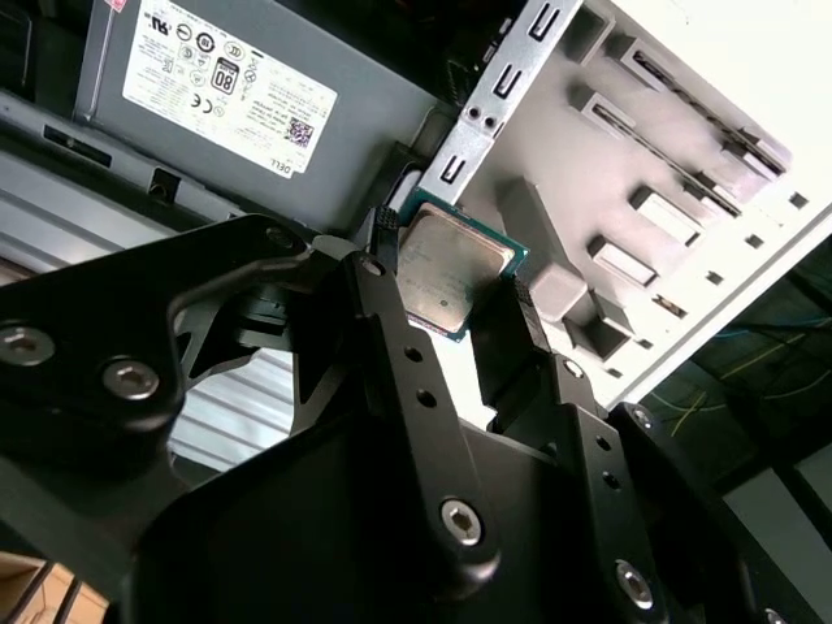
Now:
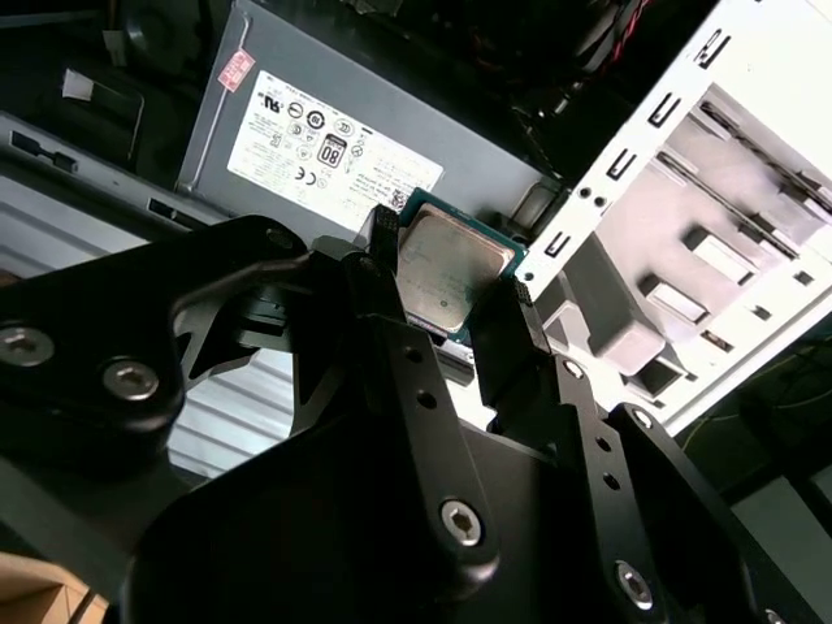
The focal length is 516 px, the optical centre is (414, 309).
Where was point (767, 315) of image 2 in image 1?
[719, 280]
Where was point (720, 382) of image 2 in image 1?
[676, 350]
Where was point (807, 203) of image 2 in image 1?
[747, 158]
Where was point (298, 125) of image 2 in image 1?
[188, 48]
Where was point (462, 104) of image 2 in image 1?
[375, 42]
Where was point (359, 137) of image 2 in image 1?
[250, 61]
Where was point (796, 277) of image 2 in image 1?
[747, 240]
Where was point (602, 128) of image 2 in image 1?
hidden
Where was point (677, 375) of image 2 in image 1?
[626, 337]
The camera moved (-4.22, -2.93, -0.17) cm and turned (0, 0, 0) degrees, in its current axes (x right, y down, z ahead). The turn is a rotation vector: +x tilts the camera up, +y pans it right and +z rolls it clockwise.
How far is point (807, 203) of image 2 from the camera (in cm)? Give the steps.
Match in image 1: (747, 158)
Lens distortion: small
Corrected for the turn = (747, 158) rotated by (0, 0, 0) degrees = (747, 158)
Shift in x = 747 - 807 = -60 px
Pixels from centre = 747 - 414 = 333 px
Depth = (focal length × move right - pixels from centre × move ahead) / shift = (516 × (-4.22) - 333 × (-0.17)) / (-60) = (-2177.52 - (-56.61)) / (-60) = -2120.91 / (-60) = 35.3 cm
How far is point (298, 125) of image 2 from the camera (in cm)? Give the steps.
Match in image 1: (188, 48)
Lens distortion: small
Corrected for the turn = (188, 48) rotated by (0, 0, 0) degrees = (188, 48)
Shift in x = 188 - 298 = -110 px
Pixels from centre = 188 - 414 = -226 px
Depth = (focal length × move right - pixels from centre × move ahead) / shift = (516 × (-4.22) - (-226) × (-0.17)) / (-110) = (-2177.52 - 38.42) / (-110) = -2215.94 / (-110) = 20.1 cm
